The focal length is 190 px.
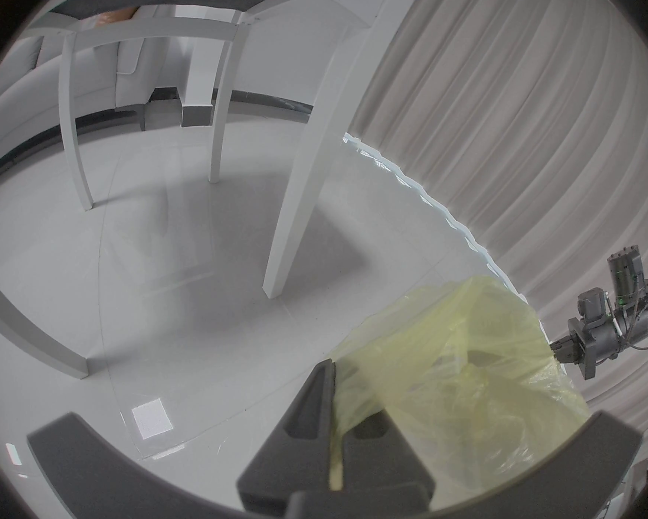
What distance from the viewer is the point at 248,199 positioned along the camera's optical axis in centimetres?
47.5

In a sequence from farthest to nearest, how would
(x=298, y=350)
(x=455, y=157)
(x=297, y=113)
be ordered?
1. (x=297, y=113)
2. (x=455, y=157)
3. (x=298, y=350)

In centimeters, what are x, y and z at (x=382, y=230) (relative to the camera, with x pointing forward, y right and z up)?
(62.4, 19.6, 9.7)

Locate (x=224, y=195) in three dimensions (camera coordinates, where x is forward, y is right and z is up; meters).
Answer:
(0.451, -0.255, 0.163)

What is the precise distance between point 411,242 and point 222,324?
0.627m

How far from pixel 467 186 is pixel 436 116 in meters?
0.504

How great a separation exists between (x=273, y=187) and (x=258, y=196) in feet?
0.252

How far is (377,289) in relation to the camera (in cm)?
43.3

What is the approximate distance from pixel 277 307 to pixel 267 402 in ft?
0.494

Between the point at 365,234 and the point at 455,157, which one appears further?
the point at 455,157

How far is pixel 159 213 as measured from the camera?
340mm

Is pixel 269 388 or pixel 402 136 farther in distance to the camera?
pixel 402 136

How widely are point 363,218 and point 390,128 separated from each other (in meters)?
1.081

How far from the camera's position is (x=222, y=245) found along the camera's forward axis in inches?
14.08

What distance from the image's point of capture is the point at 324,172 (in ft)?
0.565

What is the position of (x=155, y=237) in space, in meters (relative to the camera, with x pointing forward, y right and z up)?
(0.305, -0.330, 0.044)

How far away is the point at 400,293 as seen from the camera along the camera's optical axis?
45.5cm

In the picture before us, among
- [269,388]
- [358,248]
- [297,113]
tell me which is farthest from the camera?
[297,113]

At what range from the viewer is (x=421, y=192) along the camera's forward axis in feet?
3.861

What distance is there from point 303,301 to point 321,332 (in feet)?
0.210

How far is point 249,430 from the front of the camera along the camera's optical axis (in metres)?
0.185

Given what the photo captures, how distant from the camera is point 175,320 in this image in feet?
0.780

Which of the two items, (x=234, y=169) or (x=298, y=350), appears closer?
(x=298, y=350)
